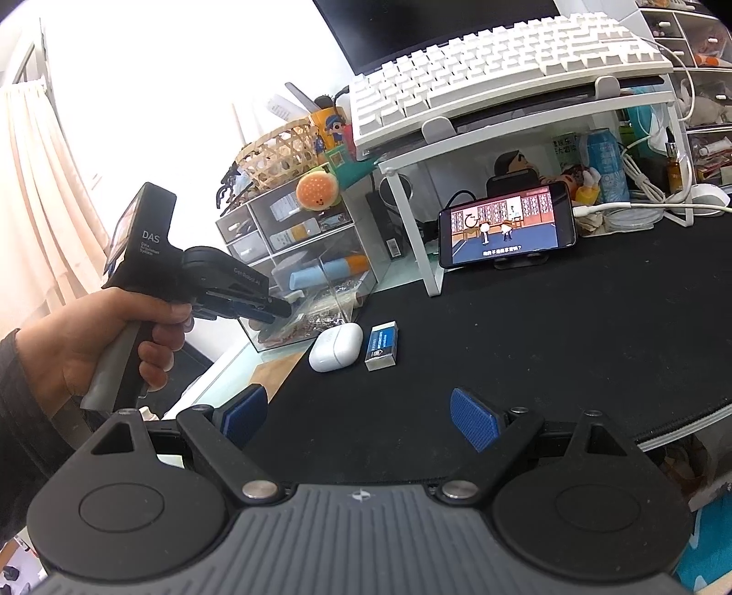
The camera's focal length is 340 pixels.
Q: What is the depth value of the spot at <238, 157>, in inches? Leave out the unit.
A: 16.0
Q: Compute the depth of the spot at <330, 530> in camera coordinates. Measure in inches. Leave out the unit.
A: 1.8
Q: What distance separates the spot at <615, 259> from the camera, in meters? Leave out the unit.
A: 0.253
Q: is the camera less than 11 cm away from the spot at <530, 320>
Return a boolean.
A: False
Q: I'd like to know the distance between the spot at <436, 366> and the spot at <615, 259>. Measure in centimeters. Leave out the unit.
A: 20.5
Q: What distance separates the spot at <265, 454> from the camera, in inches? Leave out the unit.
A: 8.9
